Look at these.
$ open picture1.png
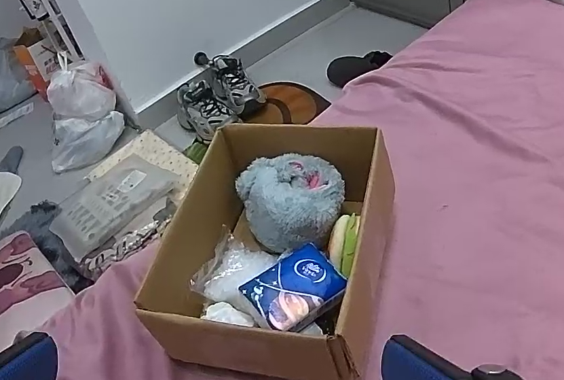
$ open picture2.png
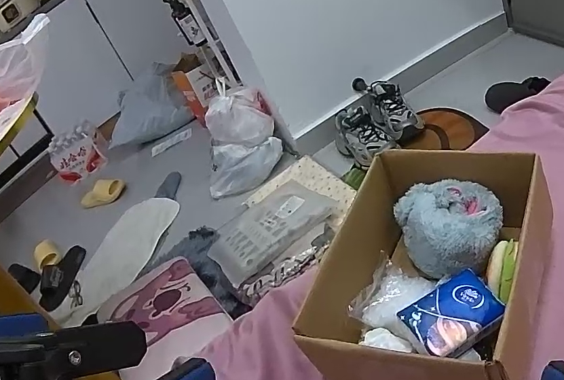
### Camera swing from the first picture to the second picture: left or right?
Left

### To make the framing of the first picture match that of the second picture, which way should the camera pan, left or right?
Left

